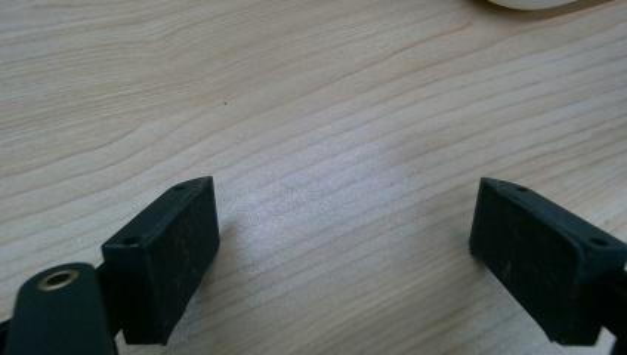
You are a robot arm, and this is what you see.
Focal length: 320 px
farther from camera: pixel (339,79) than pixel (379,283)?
Yep
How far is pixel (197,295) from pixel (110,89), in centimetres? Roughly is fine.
10
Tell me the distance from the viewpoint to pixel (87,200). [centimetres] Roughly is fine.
11
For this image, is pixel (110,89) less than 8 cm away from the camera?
Nope
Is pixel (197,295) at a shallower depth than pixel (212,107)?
Yep
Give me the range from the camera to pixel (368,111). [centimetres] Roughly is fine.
13
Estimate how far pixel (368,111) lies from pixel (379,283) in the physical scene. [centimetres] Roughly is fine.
7
